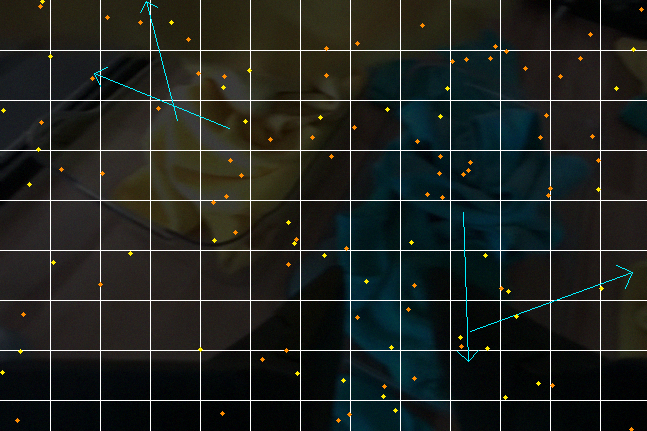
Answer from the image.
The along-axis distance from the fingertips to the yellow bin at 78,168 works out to 25.6 cm.
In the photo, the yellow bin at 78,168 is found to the left of the gripper.
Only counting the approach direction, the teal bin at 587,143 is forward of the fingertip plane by 34.9 cm.
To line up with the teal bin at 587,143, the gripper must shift right.
